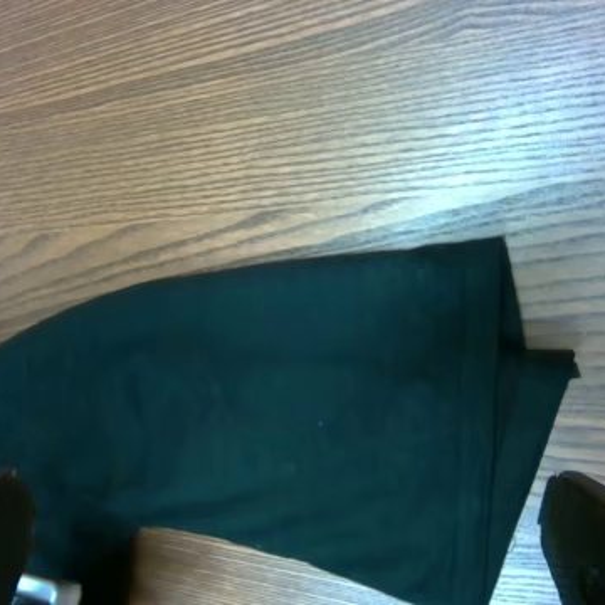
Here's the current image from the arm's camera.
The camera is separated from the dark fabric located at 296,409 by 34 cm.
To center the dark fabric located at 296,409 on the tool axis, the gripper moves 1 cm right and 13 cm down.
